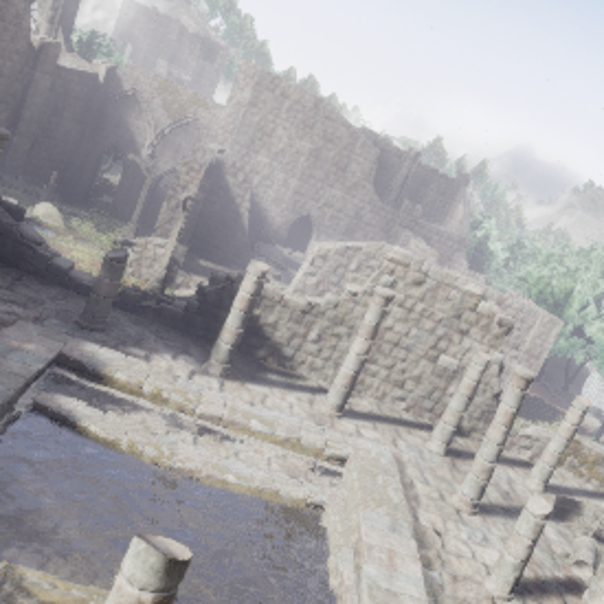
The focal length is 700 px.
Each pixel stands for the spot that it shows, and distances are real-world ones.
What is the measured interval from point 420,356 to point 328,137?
1285 inches

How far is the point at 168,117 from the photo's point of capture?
51578 millimetres

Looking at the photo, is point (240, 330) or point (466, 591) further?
point (240, 330)

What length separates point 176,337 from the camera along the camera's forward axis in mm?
22015

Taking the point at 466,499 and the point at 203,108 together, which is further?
the point at 203,108

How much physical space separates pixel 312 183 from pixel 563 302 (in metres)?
20.2

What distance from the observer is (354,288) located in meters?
22.5

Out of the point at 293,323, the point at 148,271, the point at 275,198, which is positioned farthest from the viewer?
the point at 275,198

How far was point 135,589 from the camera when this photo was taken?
5878 millimetres

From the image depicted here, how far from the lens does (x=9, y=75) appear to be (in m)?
45.1

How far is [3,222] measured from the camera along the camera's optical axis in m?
22.0

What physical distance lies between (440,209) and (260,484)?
50843 millimetres

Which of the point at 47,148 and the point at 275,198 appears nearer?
the point at 47,148

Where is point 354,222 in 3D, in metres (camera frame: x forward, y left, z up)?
(53.85, -4.35, 5.75)

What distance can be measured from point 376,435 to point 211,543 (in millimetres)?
8192

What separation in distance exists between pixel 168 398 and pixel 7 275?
740 centimetres

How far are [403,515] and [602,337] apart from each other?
2838cm

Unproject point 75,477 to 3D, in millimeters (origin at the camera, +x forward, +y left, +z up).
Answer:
(13262, 3911, -3215)

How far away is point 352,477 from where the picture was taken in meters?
16.3

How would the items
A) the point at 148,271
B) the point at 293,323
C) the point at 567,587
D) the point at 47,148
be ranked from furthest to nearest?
the point at 47,148
the point at 148,271
the point at 293,323
the point at 567,587

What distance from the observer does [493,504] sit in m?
18.5

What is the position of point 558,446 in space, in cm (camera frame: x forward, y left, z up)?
(2063, -806, -456)

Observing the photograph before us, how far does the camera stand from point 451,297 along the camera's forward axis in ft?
73.2
